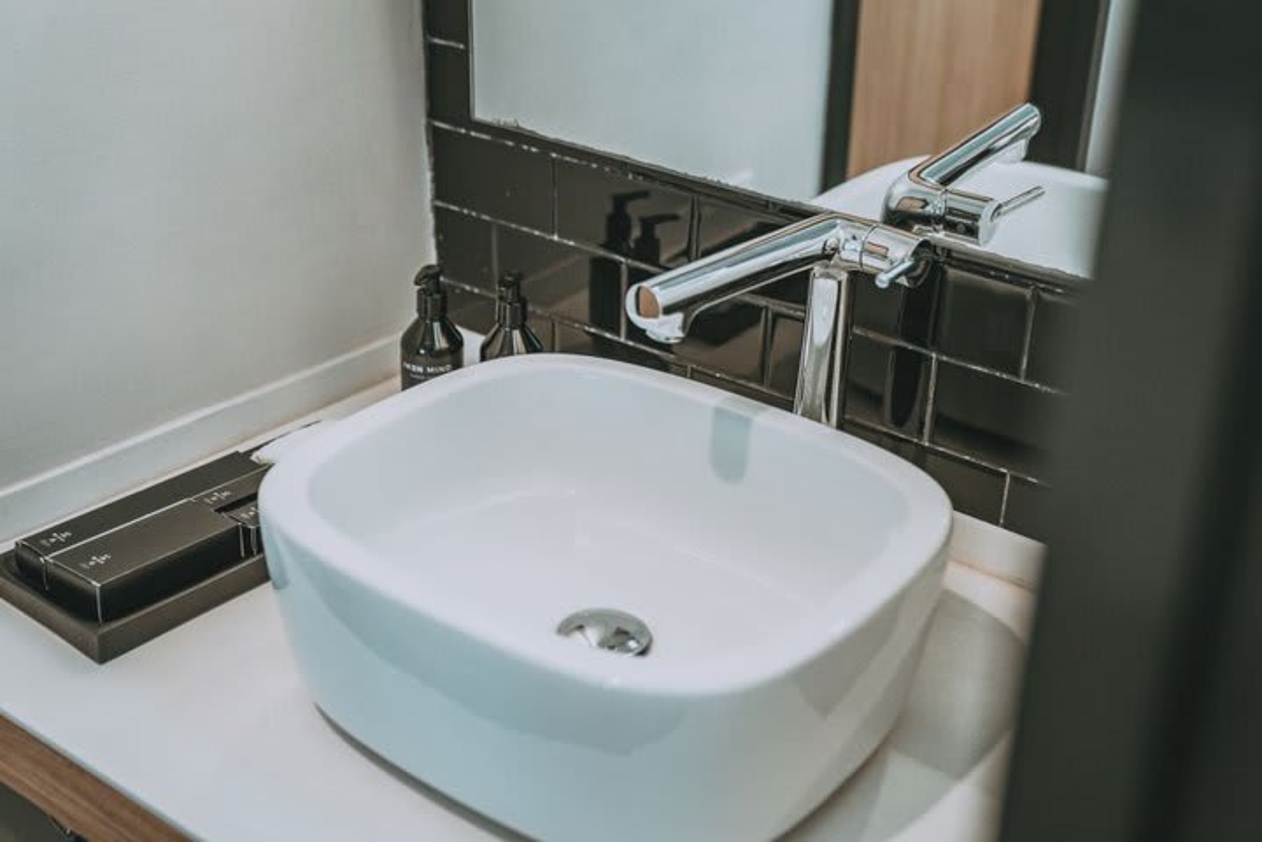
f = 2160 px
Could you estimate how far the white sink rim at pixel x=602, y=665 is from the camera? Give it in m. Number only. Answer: 1.2
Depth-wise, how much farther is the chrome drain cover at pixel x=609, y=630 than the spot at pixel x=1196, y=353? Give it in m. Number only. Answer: 0.8
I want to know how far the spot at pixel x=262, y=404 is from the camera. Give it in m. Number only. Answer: 1.7
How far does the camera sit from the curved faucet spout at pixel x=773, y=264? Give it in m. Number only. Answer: 1.5
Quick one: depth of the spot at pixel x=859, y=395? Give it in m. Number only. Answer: 1.6
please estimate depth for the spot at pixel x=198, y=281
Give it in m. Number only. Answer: 1.7
